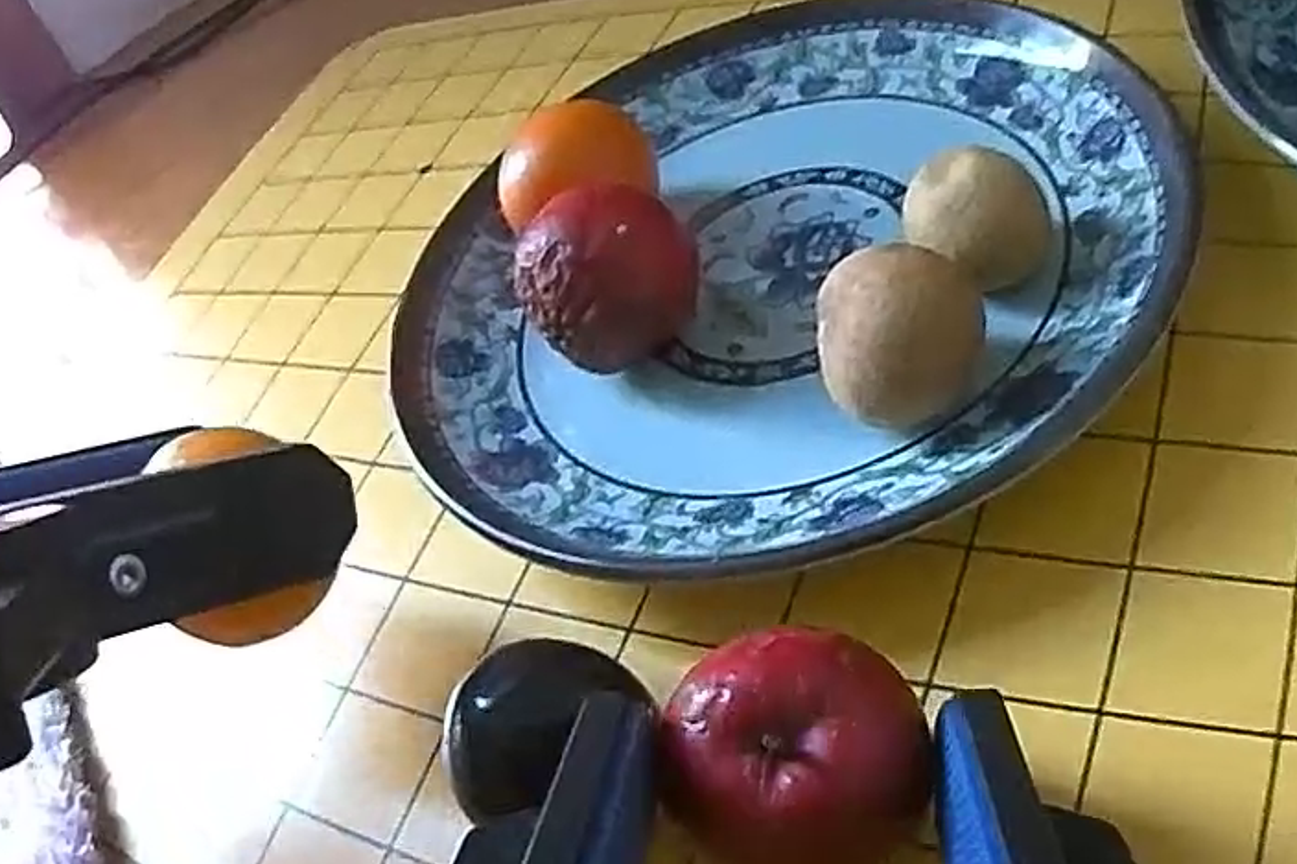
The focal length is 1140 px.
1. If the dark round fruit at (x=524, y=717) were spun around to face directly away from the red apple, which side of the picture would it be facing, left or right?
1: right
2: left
2
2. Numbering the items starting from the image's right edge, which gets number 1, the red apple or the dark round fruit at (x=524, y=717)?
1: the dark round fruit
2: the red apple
2
